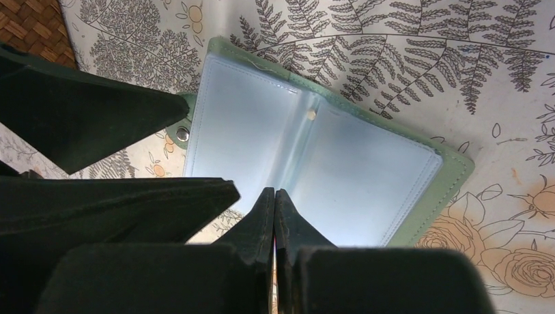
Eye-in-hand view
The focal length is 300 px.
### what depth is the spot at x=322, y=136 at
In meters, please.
Its depth is about 0.162 meters.

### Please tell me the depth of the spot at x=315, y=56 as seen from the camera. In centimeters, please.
About 15.6 centimeters.

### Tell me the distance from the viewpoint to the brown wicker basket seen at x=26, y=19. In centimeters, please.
I'd estimate 22.4 centimeters.

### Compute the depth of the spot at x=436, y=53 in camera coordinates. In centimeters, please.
It's about 12.9 centimeters away.

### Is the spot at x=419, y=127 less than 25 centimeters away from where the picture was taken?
yes

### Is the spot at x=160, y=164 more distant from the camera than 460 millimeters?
no

